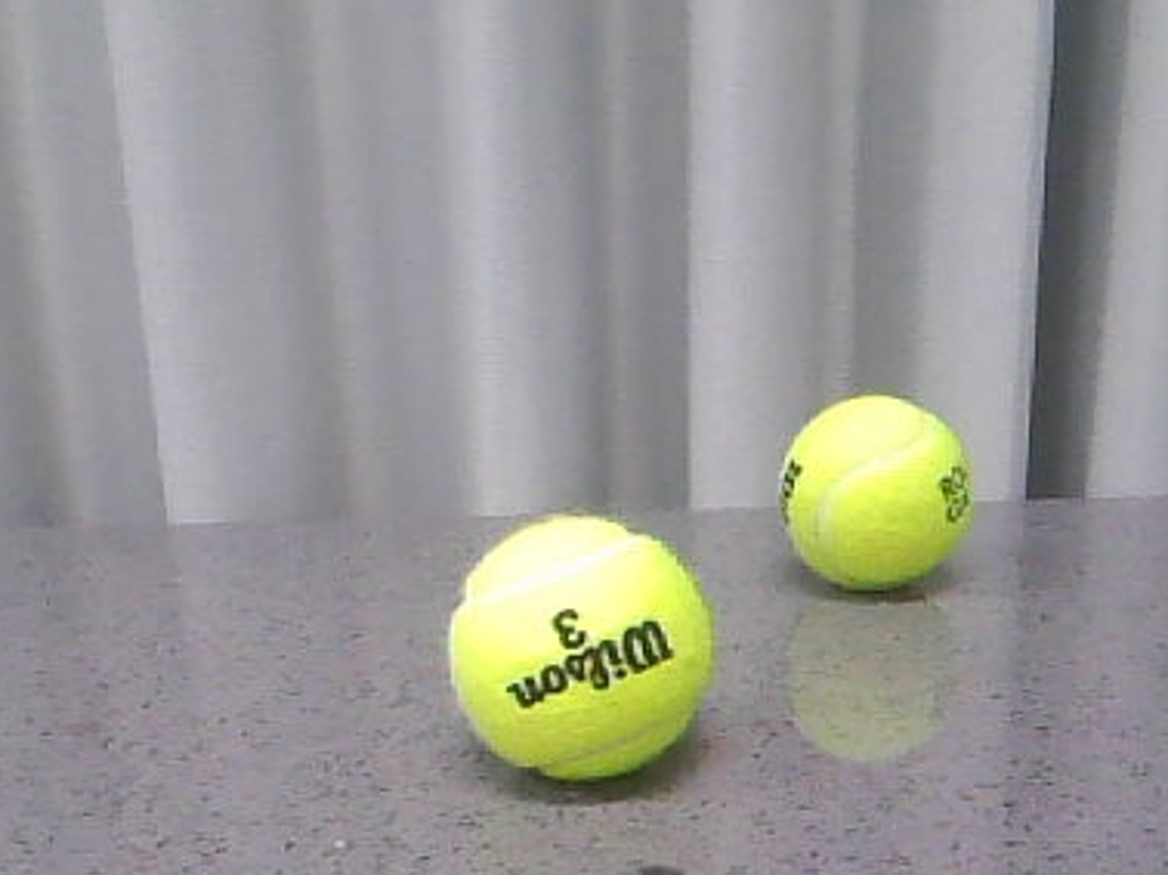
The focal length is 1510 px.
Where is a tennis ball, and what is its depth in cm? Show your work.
Pixel: (582, 635)
Edges: (449, 647), (712, 647)
Span in the image = 712 - 449 = 263 px
Real span: about 6.6 cm
Distance from the camera = focal length * real span / span in the image = 1510 * 6.6 / 263 = 37.9 cm
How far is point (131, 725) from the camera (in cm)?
44.5
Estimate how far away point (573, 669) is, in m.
0.365
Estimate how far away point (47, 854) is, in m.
0.368
